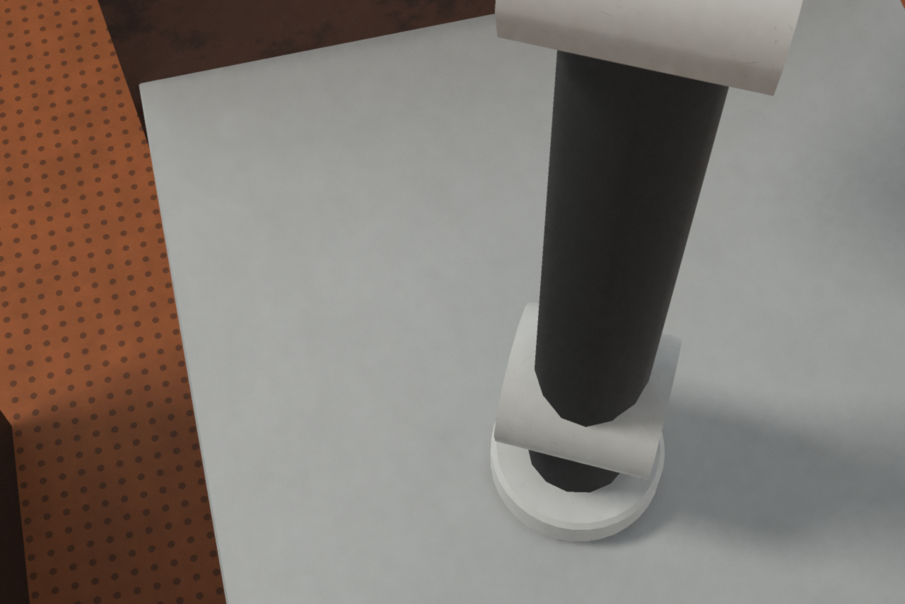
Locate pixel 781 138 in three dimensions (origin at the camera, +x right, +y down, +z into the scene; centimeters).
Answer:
(29.4, -14.6, 125.9)

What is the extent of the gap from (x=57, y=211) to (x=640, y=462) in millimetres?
1292

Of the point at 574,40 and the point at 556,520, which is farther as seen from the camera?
the point at 556,520

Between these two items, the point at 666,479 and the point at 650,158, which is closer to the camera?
the point at 650,158

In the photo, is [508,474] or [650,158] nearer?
[650,158]

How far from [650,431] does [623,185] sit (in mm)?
324

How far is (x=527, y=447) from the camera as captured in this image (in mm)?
989

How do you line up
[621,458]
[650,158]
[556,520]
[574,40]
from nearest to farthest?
[574,40], [650,158], [621,458], [556,520]

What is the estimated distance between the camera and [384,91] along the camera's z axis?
1.29 m

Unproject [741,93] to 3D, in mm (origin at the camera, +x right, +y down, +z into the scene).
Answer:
(263, -190, 1283)

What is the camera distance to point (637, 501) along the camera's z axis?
106.2cm

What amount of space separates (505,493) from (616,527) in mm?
88

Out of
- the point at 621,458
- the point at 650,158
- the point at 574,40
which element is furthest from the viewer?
the point at 621,458

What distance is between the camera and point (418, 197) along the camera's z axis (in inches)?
48.54

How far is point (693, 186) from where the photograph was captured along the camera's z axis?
67.8 centimetres

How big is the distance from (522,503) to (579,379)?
0.21m

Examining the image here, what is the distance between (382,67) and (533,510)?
462 mm

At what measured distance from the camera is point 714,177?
4.068 ft

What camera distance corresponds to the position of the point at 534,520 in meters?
1.07

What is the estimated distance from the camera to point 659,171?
2.105 feet

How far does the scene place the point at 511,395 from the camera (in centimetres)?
95.3

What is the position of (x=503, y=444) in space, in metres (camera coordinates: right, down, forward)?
(0.039, 0.110, 1.084)

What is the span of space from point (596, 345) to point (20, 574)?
1.14 m
